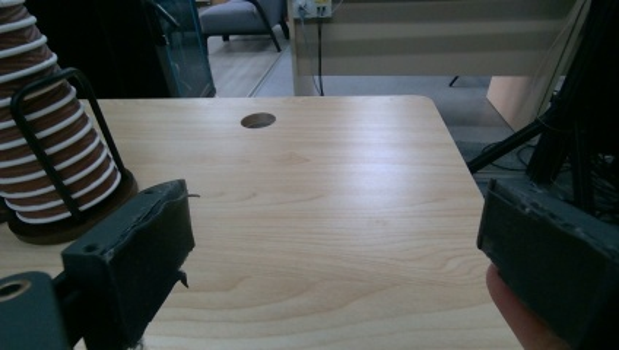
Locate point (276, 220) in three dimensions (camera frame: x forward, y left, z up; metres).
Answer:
(0.282, 0.028, -0.041)

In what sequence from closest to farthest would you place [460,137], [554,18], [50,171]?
[50,171] < [554,18] < [460,137]

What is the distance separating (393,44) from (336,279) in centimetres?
143.0

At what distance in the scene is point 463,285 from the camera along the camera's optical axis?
220mm

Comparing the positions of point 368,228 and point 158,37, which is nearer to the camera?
point 368,228

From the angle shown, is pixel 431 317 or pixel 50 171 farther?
pixel 50 171

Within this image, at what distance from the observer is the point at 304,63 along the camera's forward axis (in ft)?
5.010

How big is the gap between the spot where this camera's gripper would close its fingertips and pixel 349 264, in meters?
0.143

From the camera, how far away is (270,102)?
1.633 ft

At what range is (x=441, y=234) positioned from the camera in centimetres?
26.0

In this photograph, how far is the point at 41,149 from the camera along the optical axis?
0.234 m

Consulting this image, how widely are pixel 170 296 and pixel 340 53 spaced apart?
1.442 m

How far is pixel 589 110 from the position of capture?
3.495ft

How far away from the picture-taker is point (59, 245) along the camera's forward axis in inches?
10.62

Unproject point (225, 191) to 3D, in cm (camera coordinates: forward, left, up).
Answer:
(32.0, 8.4, -1.7)

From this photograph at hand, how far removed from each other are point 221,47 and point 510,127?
295.7 centimetres

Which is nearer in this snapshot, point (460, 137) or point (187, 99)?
point (187, 99)

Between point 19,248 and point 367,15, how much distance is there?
143.5cm

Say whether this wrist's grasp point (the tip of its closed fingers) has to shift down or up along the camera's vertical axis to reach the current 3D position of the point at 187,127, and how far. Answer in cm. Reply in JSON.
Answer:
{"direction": "up", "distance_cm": 7.2}

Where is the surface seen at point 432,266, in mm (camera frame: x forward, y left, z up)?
(235, -92, -68)

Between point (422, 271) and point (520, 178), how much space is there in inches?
53.06

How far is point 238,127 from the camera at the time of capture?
435mm

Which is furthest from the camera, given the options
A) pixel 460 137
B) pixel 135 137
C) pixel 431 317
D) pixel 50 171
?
pixel 460 137

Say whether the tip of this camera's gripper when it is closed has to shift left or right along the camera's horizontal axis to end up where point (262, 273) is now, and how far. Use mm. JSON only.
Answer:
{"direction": "left", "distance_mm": 44}

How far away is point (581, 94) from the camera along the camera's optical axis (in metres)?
1.046

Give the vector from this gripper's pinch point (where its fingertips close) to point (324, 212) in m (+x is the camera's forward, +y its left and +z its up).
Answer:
(0.176, -0.006, -0.028)

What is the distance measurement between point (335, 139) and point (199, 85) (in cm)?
179.3
